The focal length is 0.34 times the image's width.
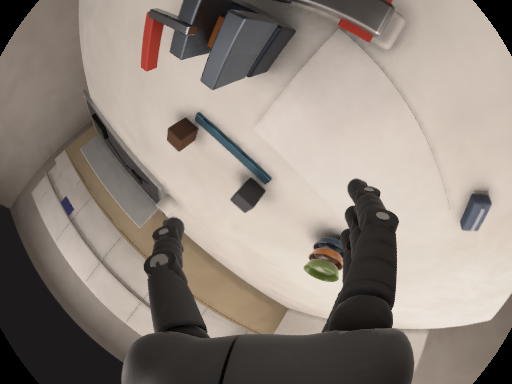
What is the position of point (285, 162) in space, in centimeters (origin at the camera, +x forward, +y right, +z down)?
(31.9, 5.5, -5.5)

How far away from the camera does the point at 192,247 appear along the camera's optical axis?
1.73 m

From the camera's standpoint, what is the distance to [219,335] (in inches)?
63.48

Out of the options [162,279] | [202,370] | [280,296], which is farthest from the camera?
[280,296]

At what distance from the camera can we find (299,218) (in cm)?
41.5

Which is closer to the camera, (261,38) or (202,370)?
(202,370)

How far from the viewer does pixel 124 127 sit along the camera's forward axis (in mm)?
677

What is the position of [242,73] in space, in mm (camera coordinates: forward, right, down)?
(168, -15, -136)

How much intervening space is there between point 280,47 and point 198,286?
1.97 m

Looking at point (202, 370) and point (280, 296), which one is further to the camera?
point (280, 296)

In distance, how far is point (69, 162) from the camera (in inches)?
53.22

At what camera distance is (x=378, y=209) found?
0.07m

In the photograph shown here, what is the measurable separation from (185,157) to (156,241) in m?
0.47

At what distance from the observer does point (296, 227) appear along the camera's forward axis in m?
0.45

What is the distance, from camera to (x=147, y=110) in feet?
1.48

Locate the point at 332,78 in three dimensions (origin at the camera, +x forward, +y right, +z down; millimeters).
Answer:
(171, 95, -141)

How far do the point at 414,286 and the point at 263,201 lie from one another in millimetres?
562

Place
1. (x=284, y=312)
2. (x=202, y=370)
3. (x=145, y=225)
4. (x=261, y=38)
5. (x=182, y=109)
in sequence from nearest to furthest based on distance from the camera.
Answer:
(x=202, y=370)
(x=261, y=38)
(x=182, y=109)
(x=145, y=225)
(x=284, y=312)

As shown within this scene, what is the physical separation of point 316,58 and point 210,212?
0.68 m

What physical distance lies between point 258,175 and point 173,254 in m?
0.30

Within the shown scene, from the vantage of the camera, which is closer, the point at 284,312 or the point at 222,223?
the point at 222,223

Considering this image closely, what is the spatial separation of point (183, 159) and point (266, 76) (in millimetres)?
411

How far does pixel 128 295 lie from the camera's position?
1336mm
